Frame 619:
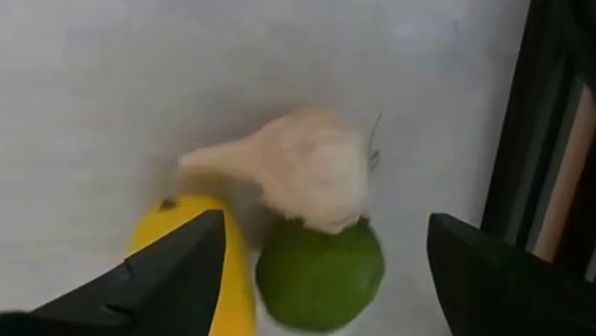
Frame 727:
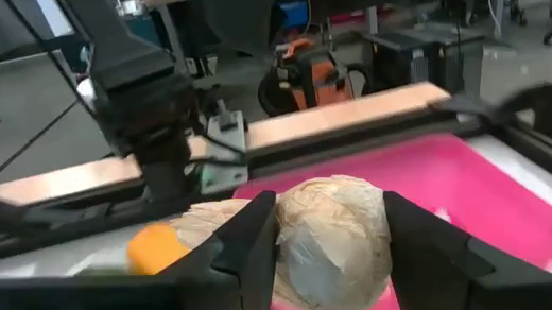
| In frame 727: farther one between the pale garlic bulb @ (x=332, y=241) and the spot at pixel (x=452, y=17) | the spot at pixel (x=452, y=17) |
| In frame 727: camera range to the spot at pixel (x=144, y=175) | 0.36 metres |
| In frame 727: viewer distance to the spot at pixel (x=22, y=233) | 0.37 metres |
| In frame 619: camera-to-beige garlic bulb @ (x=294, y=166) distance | 0.15 metres |
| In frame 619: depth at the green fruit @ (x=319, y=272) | 0.16 metres |
